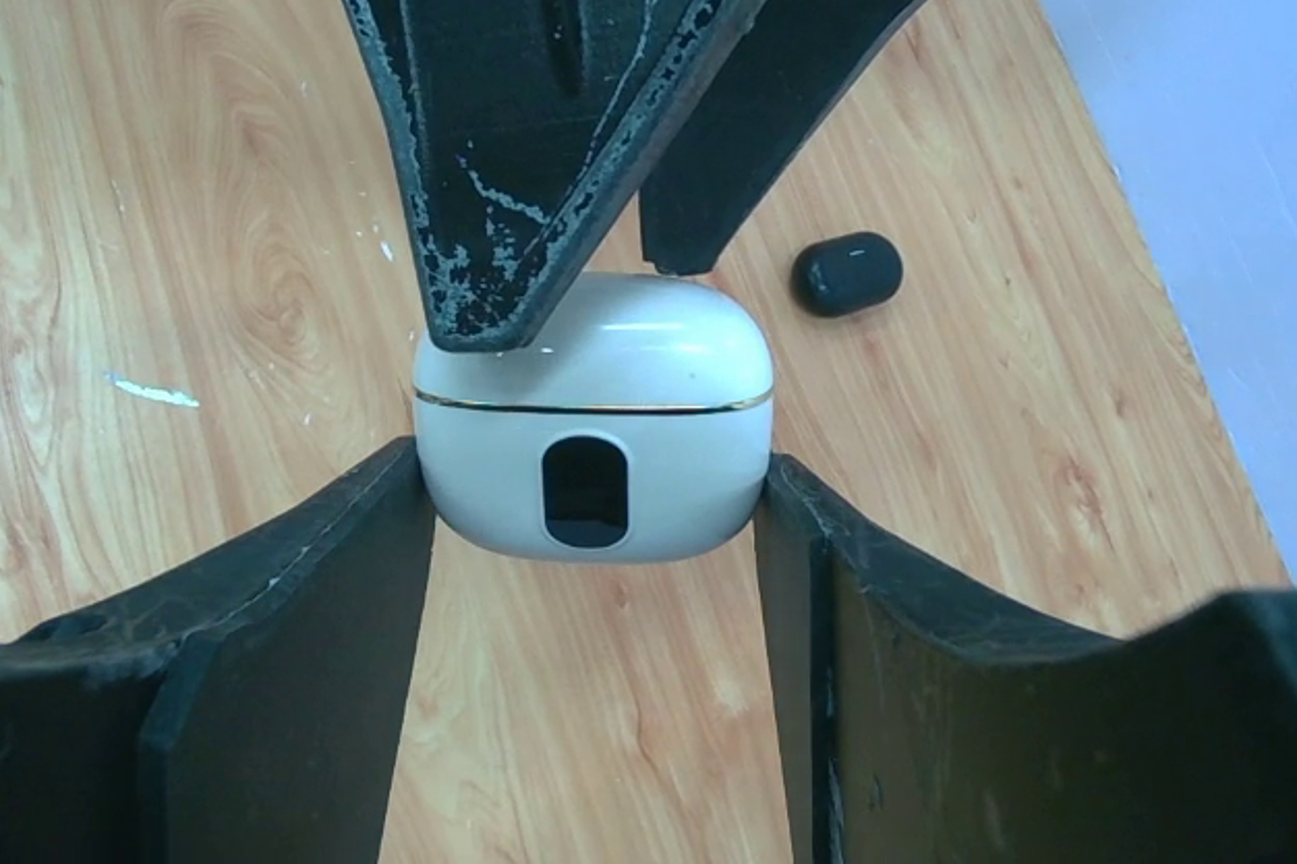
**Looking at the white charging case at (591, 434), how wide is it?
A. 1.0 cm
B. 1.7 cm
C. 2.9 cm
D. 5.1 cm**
D

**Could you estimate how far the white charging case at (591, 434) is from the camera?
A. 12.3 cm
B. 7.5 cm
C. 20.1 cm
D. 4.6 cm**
A

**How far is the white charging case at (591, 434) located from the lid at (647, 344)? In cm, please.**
1.5 cm

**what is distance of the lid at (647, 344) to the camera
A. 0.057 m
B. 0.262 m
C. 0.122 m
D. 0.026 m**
C

